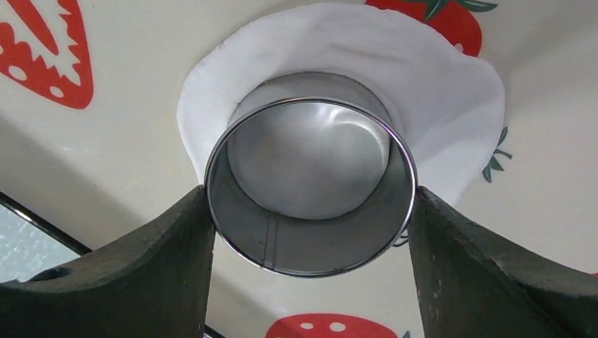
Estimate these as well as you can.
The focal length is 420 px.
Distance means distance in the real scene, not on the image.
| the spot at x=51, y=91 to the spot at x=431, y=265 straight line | 14.1 cm |
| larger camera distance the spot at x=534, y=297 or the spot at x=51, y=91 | The spot at x=51, y=91 |
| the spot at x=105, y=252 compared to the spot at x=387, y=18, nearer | The spot at x=105, y=252 |
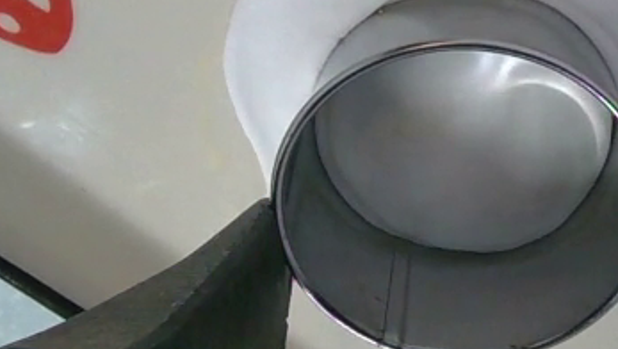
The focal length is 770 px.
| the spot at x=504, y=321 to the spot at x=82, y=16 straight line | 10.2 cm |
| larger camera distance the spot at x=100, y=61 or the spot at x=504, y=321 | The spot at x=100, y=61 |
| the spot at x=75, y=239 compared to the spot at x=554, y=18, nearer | The spot at x=554, y=18 |
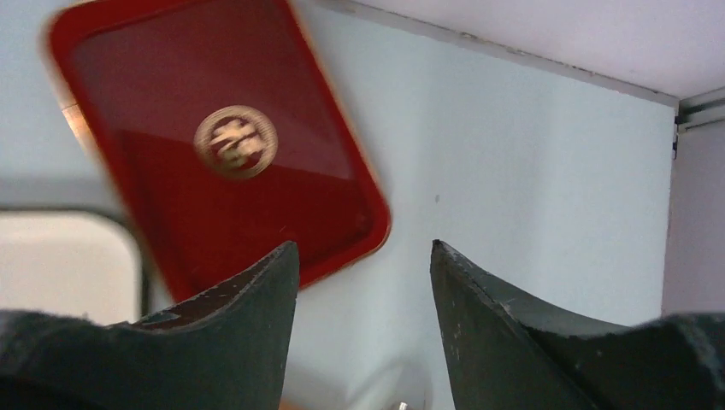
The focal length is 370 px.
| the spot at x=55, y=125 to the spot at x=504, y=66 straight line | 35.8 cm |
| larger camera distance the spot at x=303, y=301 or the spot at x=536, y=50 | The spot at x=536, y=50 |
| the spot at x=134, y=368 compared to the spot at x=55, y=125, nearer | The spot at x=134, y=368 |
